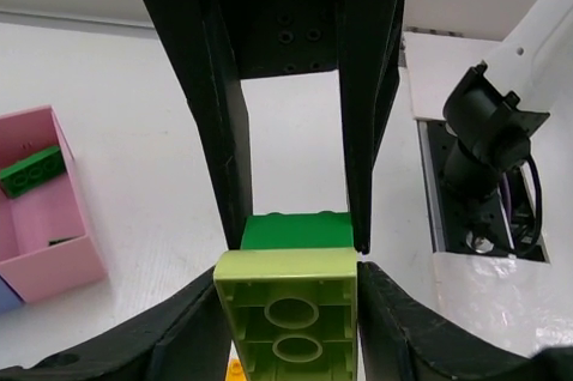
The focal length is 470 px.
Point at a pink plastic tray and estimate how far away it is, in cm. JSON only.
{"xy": [40, 270], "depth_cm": 38.6}
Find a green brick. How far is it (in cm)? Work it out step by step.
Position in the image: (288, 300)
Endpoints: (228, 318), (356, 314)
Span in the image = √((356 - 228)² + (318 - 314)²) = 128 px
Physical span ≈ 3.5 cm
Depth = focal length × physical span / span in the image = 470 × 3.5 / 128 = 12.9 cm
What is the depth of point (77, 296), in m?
0.427
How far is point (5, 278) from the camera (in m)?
0.374
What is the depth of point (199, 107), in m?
0.130
